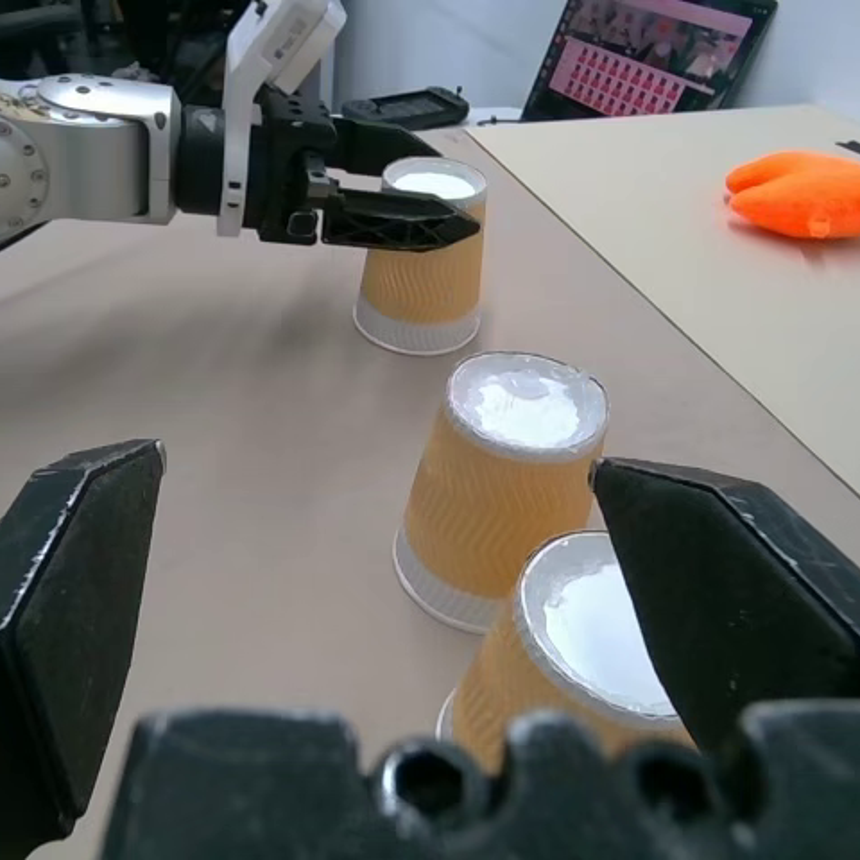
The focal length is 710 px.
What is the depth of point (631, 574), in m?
0.093
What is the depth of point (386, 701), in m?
0.245
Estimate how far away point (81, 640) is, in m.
0.069
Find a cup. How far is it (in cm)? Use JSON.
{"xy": [500, 488], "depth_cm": 22.3}
